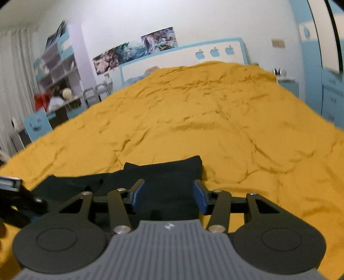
Query: Tell me the distance between the pants at (163, 174) and the surface at (46, 86). Give it in centimetres. Roughly is fine. Say it as you would aloud.
Result: three hundred twenty-one centimetres
Query: Tell me if the surface at (94, 83) is nearer to the camera than 300 centimetres. Answer yes or no.
Result: yes
Query: Estimate the camera's range to the pants at (163, 174). Give it in centimetres. Roughly is fine. Say it as you would aloud.
Result: twenty-two centimetres
Query: For the log: distance between the surface at (282, 166) and the surface at (106, 107) (centimetres)? Roughly is fine. Say it as you would aloud.
Result: one hundred sixteen centimetres
